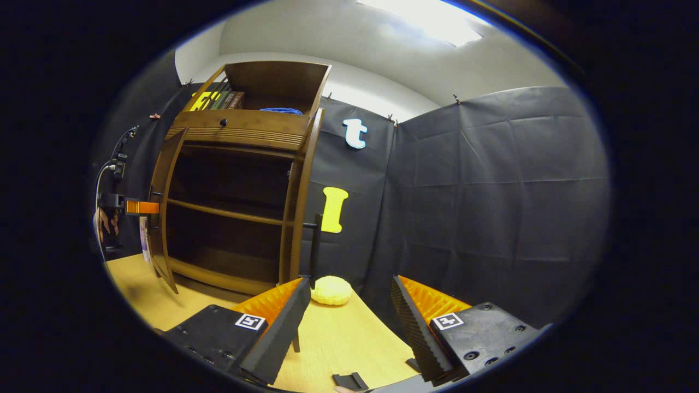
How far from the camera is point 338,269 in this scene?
3.797 feet

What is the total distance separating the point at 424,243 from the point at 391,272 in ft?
1.119

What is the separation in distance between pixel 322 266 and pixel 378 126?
4.225ft

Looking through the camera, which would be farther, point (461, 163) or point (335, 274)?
point (335, 274)

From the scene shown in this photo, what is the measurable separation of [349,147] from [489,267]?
3.867 ft

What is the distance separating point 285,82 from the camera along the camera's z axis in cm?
70.5

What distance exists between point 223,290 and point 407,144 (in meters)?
1.455

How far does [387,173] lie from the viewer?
1289 millimetres

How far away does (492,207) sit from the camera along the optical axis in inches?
23.47

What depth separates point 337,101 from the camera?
1193 mm

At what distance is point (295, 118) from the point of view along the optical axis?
19.41 inches

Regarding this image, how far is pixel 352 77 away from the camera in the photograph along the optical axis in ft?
5.827

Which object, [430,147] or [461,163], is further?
[430,147]

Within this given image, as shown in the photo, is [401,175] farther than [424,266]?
Yes

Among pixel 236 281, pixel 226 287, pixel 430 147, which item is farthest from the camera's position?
pixel 430 147

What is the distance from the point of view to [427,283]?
2.597ft

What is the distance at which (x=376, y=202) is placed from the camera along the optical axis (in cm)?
126.3

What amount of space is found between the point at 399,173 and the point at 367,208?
1.189 feet

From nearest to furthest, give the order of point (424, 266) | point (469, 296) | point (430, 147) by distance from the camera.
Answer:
point (469, 296) < point (424, 266) < point (430, 147)

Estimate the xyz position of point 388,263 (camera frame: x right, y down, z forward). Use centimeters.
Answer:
(25.7, 47.8, 108.9)

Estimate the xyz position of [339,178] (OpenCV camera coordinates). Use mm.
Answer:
(-69, -171, 1155)

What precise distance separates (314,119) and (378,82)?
8.219ft

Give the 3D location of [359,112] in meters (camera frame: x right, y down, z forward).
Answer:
(0.071, -0.806, 1.246)
